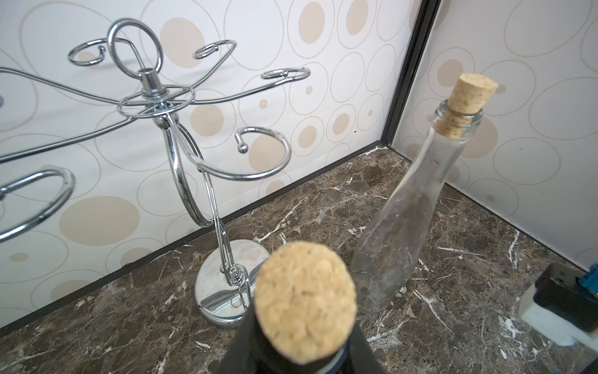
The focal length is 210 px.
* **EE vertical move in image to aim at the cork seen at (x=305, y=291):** Up.
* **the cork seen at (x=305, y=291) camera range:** 5.8 cm.
